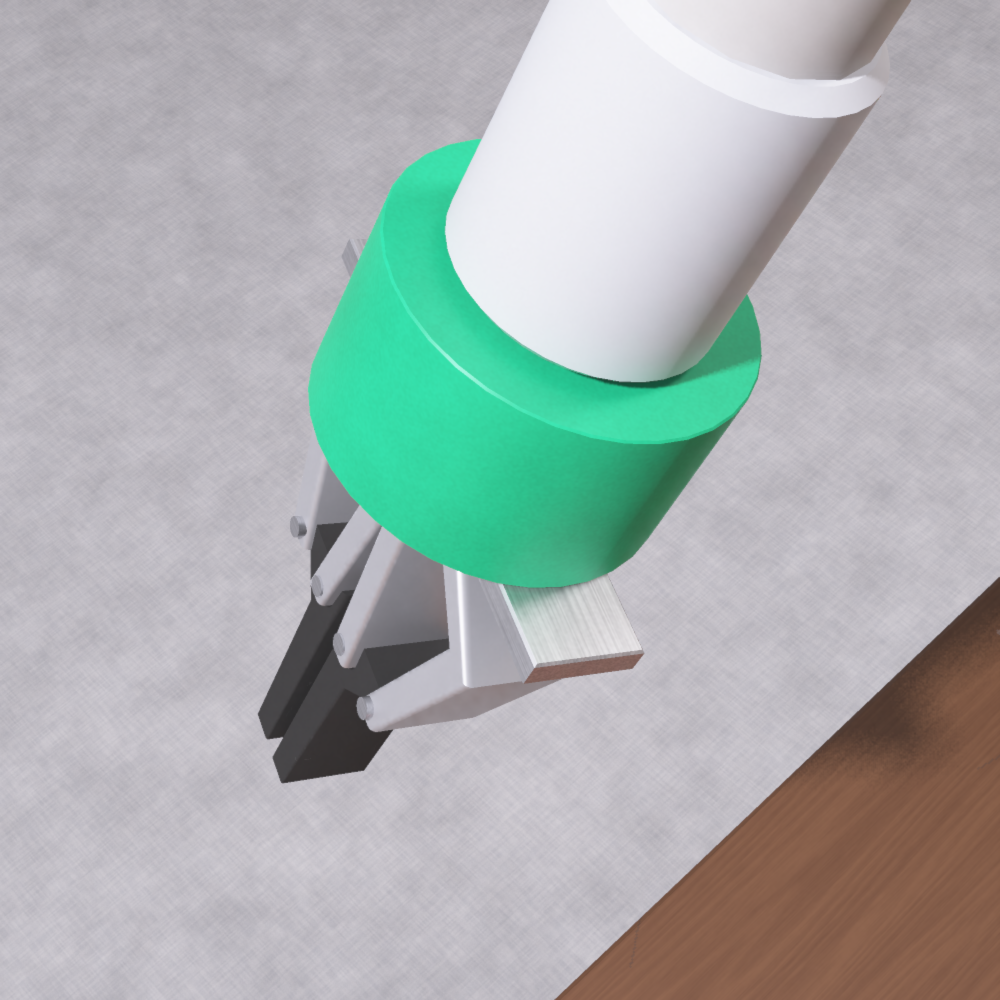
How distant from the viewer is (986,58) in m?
2.018

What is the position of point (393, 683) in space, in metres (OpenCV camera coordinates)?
(-0.020, 0.035, 0.354)

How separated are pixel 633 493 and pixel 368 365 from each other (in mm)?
48

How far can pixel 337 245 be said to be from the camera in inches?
76.76

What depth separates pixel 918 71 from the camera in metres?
2.016

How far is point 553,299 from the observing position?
0.285 metres

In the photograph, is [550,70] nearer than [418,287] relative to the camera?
Yes

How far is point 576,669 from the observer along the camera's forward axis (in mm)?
317

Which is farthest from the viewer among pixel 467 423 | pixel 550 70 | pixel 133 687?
pixel 133 687

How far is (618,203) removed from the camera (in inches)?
10.61

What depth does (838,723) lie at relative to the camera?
5.117ft

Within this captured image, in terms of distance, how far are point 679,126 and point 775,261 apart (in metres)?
1.647

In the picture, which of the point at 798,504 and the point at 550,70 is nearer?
the point at 550,70

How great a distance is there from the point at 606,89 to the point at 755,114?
21mm

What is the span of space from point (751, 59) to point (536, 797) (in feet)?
4.365

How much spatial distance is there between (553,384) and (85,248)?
176.8 cm

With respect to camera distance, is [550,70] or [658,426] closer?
[550,70]

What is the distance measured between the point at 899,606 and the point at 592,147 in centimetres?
140.3

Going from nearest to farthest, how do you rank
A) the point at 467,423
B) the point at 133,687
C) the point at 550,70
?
the point at 550,70 → the point at 467,423 → the point at 133,687

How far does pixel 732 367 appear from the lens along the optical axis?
31.3 centimetres

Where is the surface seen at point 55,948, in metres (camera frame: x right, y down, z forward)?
(-0.361, 0.364, 1.511)

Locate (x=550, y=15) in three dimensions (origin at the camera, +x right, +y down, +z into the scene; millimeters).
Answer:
(7, -71, 271)

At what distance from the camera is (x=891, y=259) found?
1.860 meters
